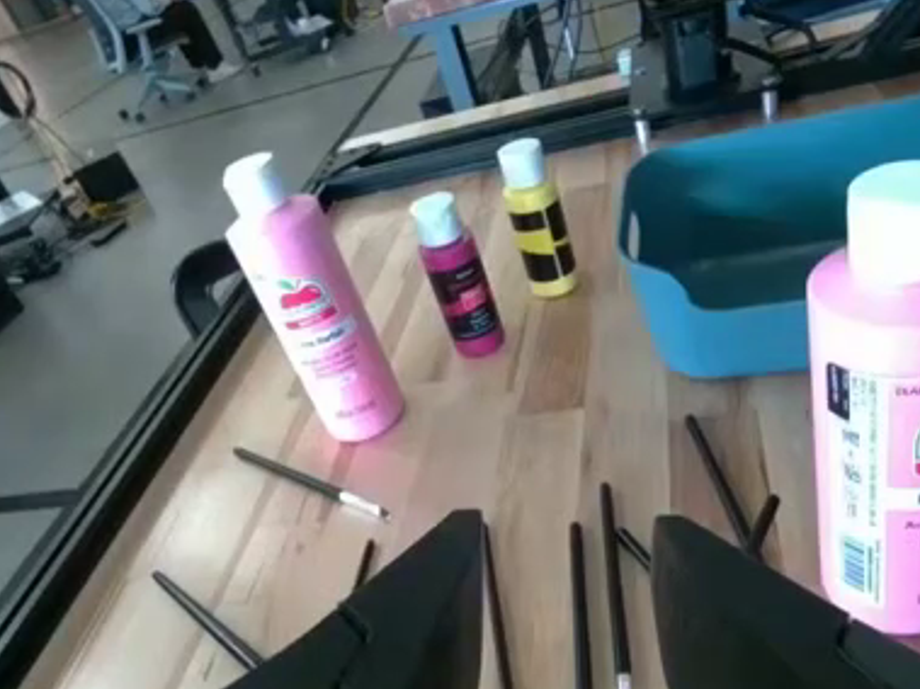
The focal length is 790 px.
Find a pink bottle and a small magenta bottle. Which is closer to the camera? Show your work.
Pink bottle: pixel (909, 289), depth ≈ 20.5 cm
Small magenta bottle: pixel (450, 253), depth ≈ 45.2 cm
Compare the depths: 20.5 < 45.2
Closer to the camera: pink bottle
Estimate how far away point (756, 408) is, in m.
0.388
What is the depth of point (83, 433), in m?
2.379
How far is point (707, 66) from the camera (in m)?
0.658
